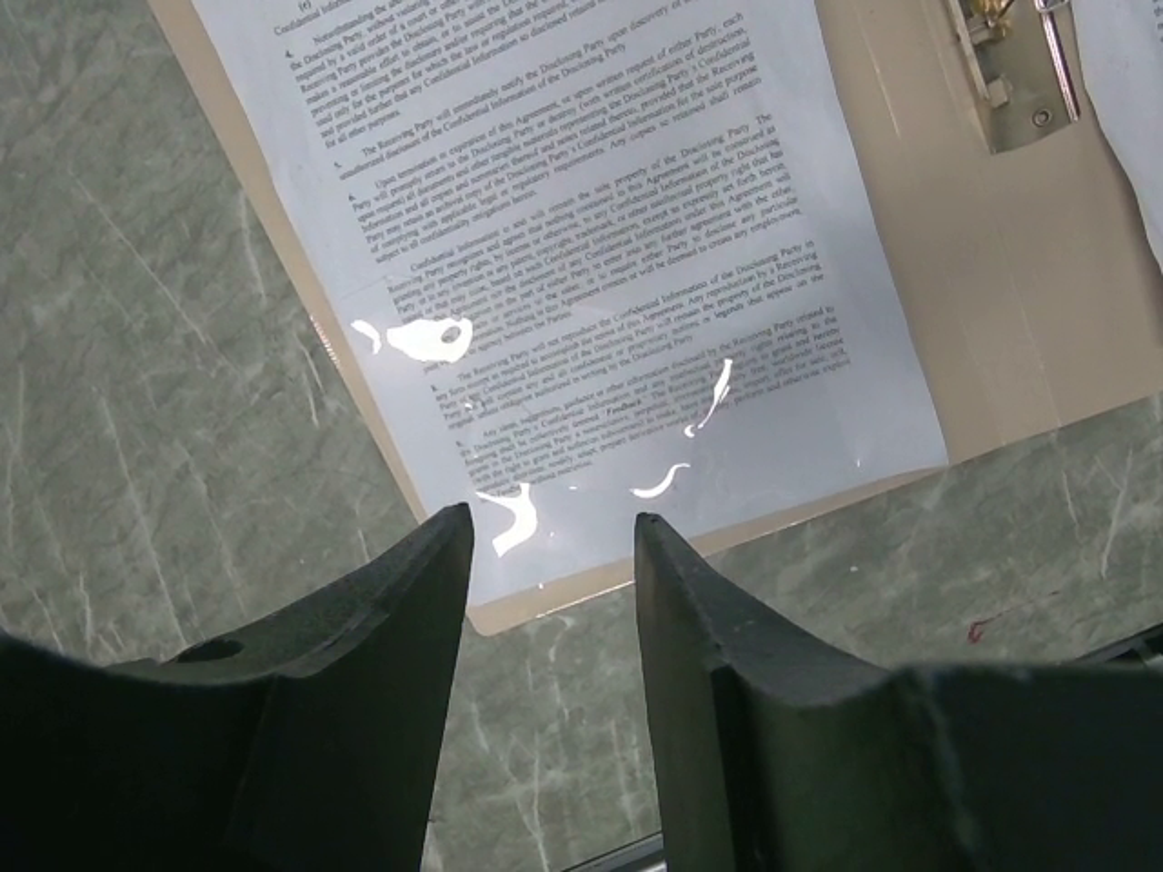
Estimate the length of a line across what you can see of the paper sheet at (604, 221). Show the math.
Actual size ≈ 20.8 cm
Opposite edges: (332, 304), (850, 147)
Size in pixels = √((850 - 332)² + (304 - 147)²) = 541 px
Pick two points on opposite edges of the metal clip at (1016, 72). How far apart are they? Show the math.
Actual size ≈ 3.2 cm
Opposite edges: (970, 76), (1068, 68)
Size in pixels = √((1068 - 970)² + (76 - 68)²) = 98 px
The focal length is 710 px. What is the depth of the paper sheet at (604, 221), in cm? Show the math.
Depth = focal length · actual size / size in pixels = 710 · 20.8 / 541 = 27.3 cm
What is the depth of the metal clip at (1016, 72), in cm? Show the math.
Depth = focal length · actual size / size in pixels = 710 · 3.2 / 98 = 23.2 cm
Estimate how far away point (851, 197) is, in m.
0.257
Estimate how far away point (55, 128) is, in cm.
28.9
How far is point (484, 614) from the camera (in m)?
0.322
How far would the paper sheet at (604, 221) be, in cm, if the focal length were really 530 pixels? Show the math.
Depth = focal length · actual size / size in pixels = 530 · 20.8 / 541 = 20.4 cm
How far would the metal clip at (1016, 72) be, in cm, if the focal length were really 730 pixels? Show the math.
Depth = focal length · actual size / size in pixels = 730 · 3.2 / 98 = 23.8 cm
